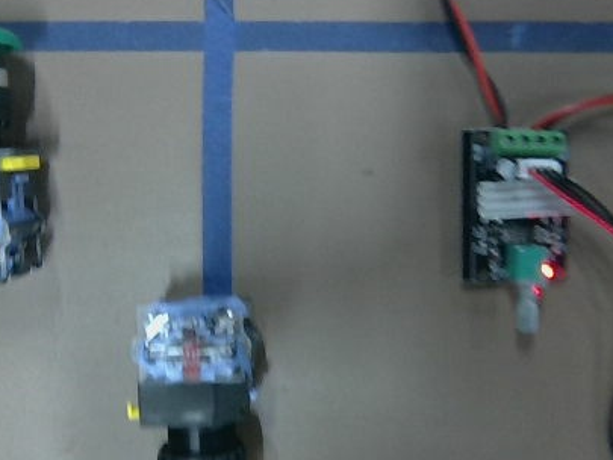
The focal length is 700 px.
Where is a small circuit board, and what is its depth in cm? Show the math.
Location: (513, 221)
Edges: (516, 129), (516, 282)
Apparent size = 282 - 129 = 153 px
Physical size ≈ 4.8 cm
Distance = focal length × physical size / apparent size = 700 × 4.8 / 153 = 22.0 cm
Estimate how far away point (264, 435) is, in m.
0.24
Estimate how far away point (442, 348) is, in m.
0.24
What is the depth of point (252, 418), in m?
0.24
